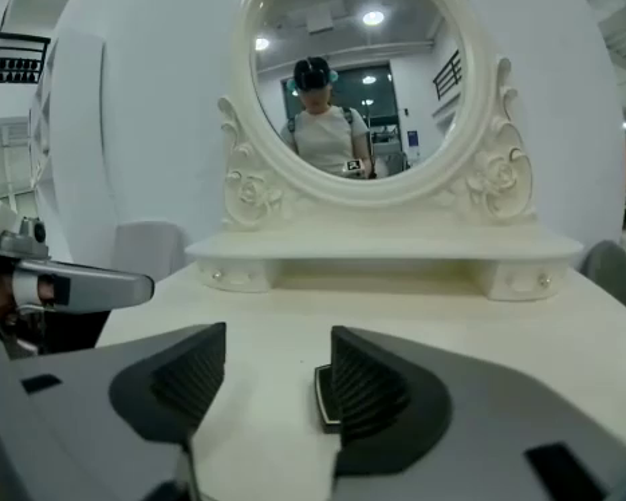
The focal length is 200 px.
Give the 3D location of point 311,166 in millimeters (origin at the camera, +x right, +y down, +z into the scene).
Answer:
(1, -162, 373)

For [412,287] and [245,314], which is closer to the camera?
[245,314]

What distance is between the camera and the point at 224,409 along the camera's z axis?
168mm

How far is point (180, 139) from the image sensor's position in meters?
0.462

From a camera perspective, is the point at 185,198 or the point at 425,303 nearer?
the point at 425,303

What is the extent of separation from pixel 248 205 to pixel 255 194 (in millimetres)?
40

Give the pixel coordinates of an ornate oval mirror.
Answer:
(361,83)

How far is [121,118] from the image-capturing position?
18.87 inches

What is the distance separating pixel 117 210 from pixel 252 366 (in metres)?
0.942

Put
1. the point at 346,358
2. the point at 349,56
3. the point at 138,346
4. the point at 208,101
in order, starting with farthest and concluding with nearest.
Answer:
the point at 208,101
the point at 349,56
the point at 346,358
the point at 138,346

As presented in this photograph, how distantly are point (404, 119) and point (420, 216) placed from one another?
0.626ft

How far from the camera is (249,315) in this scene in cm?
31.4

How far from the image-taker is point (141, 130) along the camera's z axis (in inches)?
18.87

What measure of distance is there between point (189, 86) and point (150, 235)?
51.5 centimetres

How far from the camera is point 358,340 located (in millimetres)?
101

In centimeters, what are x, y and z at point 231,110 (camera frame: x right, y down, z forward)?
(-17.1, -30.7, 35.5)

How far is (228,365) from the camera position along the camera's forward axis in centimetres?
22.2

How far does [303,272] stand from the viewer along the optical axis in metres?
0.440

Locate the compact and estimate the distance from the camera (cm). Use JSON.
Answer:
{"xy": [323, 398], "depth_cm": 16.9}
